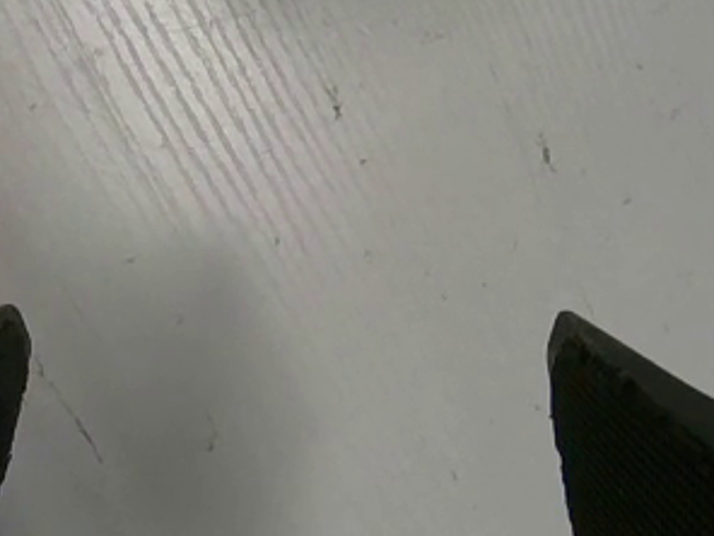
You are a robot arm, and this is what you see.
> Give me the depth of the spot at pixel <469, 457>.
26.0 cm
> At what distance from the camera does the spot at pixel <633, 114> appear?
26.5 cm
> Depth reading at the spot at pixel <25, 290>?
20.9 cm
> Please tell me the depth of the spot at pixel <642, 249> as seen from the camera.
27.3 cm
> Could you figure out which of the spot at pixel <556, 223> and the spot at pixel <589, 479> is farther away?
the spot at pixel <556, 223>
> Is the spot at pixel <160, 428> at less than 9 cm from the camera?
no
